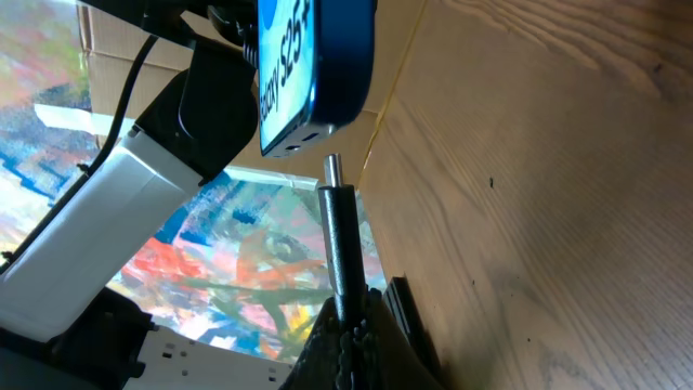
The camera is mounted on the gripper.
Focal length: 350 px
**Estimate the camera's range to the charger plug at [338, 232]. Measure in m. No need to be exact.**
0.09 m

**Estimate the camera's range to the spot at [513, 37]. Measure in m. No need to be exact.**
0.41 m

**Estimate the camera's range to the spot at [143, 209]. Measure in m. No need to be exact.**
0.23 m

**Estimate the camera's range to the spot at [83, 105]. Measure in m. No need to be exact.**
0.72 m

**Estimate the camera's range to the spot at [623, 180]. Measure in m. No need to be exact.**
0.27 m

**Estimate the camera's range to the spot at [471, 297]. Measure in m. No need to be exact.**
0.42 m

